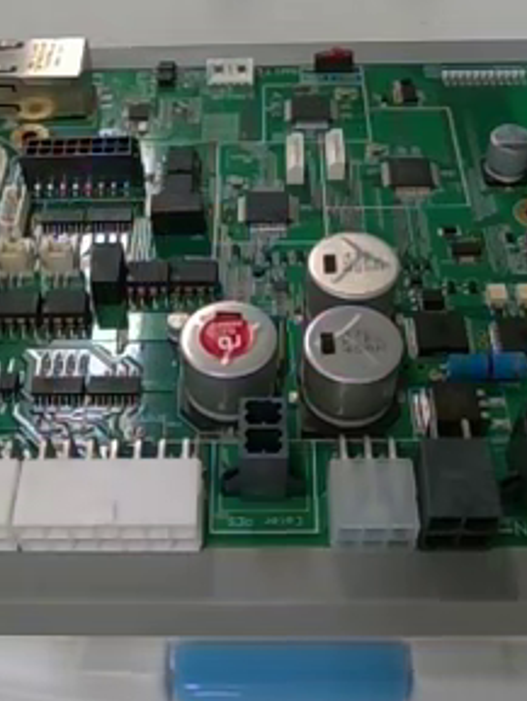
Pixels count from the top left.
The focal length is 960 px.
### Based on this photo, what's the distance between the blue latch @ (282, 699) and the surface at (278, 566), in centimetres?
5.2 centimetres

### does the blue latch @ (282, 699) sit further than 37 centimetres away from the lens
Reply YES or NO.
NO

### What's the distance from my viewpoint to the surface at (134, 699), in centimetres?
20.8 centimetres

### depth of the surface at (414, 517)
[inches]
6.2 inches

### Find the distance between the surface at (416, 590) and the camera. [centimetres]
16.0 centimetres

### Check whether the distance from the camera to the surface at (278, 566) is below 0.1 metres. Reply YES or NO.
NO

